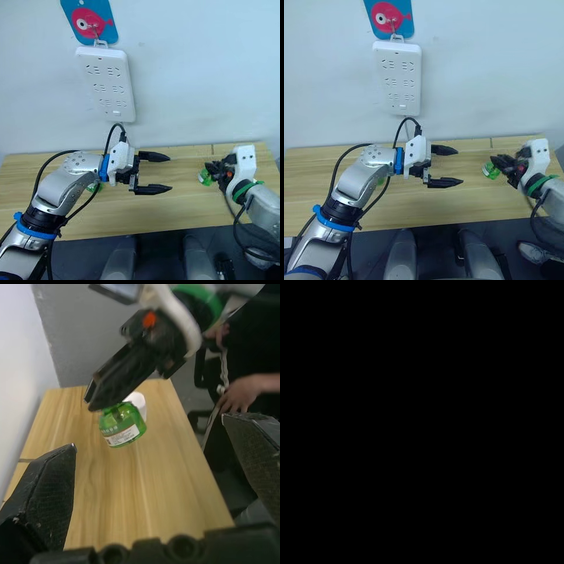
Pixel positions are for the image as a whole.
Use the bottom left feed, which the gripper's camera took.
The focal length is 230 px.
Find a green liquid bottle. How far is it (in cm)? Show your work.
Pixel: (121, 425)
Edge pixels: (102, 433), (140, 414)
Apparent span = sqrt((140 - 102)**2 + (433 - 414)**2) = 42 px
Real span ~ 4.1 cm
Depth = focal length * real span / apparent span = 230 * 4.1 / 42 = 22.5 cm
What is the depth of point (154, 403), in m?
0.487
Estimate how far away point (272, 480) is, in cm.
7.1
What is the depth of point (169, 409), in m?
0.459
